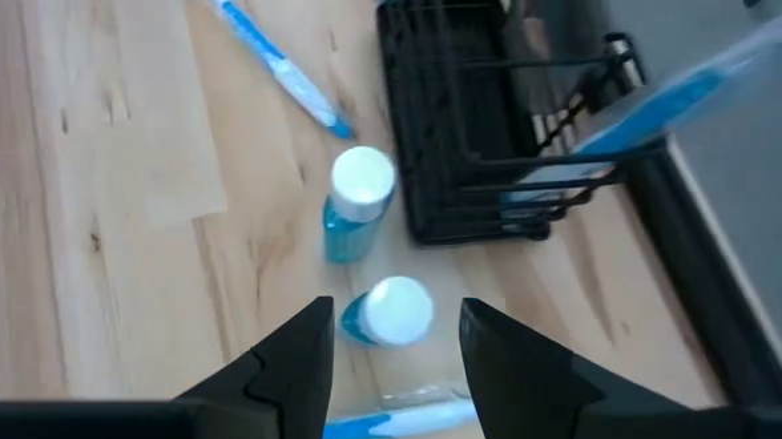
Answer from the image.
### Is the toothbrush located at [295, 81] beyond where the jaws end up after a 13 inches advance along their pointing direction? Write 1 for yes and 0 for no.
0

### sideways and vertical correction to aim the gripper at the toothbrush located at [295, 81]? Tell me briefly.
Translate 1.8 inches left and 2.1 inches up.

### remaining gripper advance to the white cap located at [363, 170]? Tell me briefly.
2.2 inches more.

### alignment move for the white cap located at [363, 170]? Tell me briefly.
That's 0.3 inches left and 1.0 inches up.

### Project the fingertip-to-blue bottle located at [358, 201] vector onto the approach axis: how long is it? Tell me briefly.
Around 1.9 inches to go.

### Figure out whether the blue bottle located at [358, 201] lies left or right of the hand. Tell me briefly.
The answer is left.

